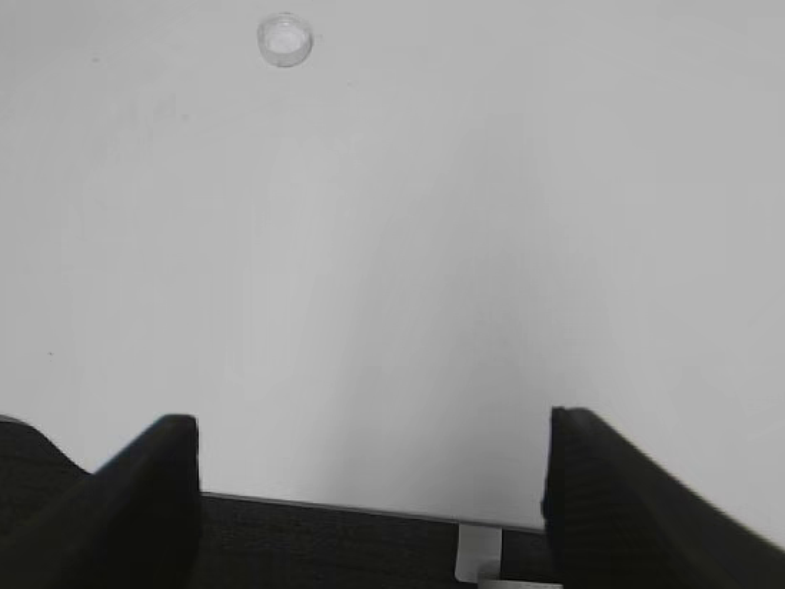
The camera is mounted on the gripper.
Question: Should you shift left or right to be lined up with the cap?
Answer: left

Question: Would the gripper still be short of the cap after advancing 60cm in the direction it points? Reply YES or NO.
Answer: NO

Question: Up or down, in the image from the gripper's camera, to point the fingers at the cap?
Answer: up

